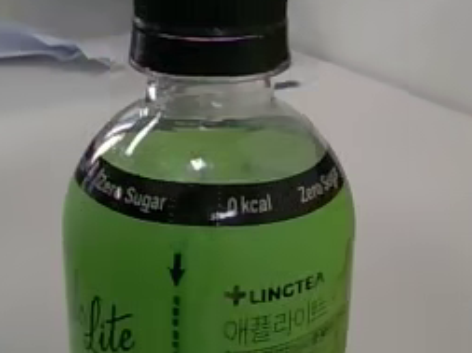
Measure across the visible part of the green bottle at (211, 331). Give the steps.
Physical size ≈ 5.8 cm
Opposite edges: (69, 331), (346, 331)
Size in the image = 346 − 69 = 277 px
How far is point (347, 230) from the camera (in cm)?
14.9
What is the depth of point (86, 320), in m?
0.145
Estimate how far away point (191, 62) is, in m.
0.131
